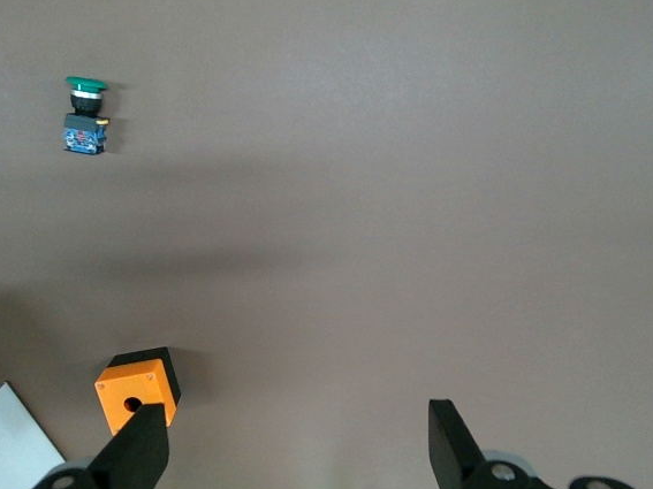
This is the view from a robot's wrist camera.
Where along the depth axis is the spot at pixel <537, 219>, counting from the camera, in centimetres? 58.2 centimetres
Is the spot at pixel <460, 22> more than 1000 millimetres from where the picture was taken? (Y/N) N
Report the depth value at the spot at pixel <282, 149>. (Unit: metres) 0.531 metres
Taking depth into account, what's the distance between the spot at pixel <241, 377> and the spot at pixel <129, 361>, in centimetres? 14.5 centimetres
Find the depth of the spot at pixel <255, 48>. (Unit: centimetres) 49.9 centimetres
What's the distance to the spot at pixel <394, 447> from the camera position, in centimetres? 66.1 centimetres
